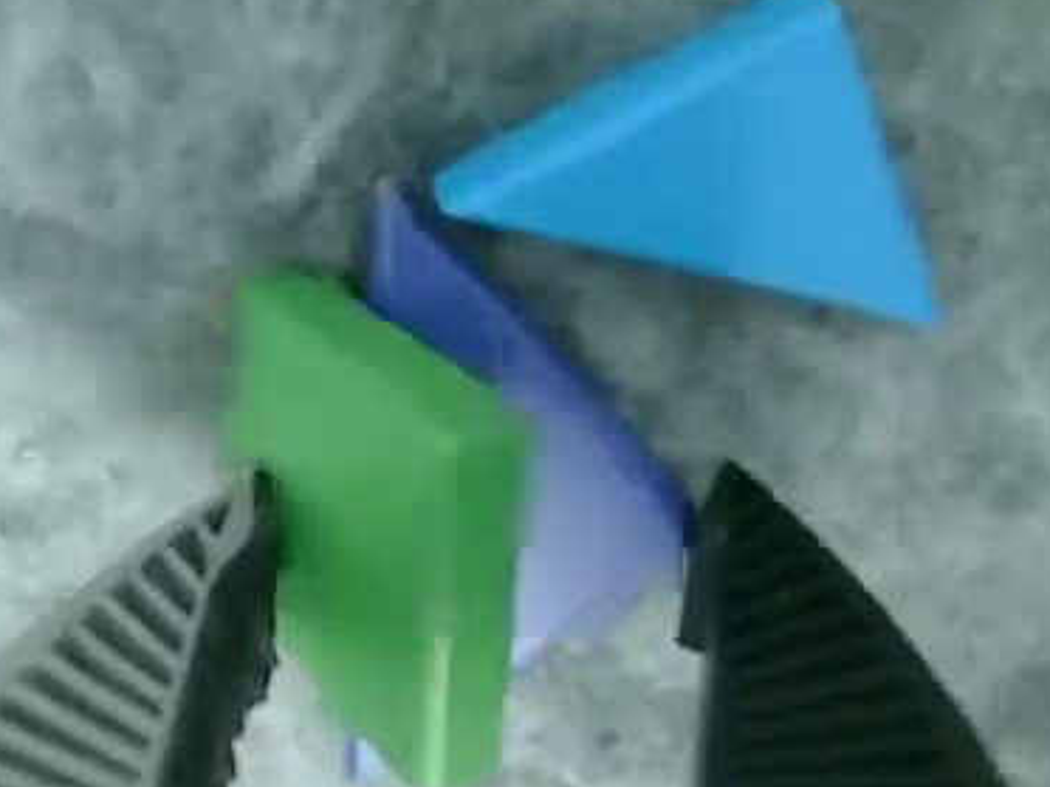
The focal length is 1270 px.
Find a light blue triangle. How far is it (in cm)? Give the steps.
Position in the image: (735, 162)
Opposite edges: (683, 267), (741, 11)
Size in pixels = √((741 − 683)² + (267 − 11)²) = 262 px
Actual size ≈ 2.2 cm
Depth = focal length × actual size ÷ size in pixels = 1270 × 2.2 ÷ 262 = 10.7 cm
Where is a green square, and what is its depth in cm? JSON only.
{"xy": [390, 449], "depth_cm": 10.3}
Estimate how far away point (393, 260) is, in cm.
11.5
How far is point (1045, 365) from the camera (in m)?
0.12
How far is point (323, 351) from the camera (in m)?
0.11
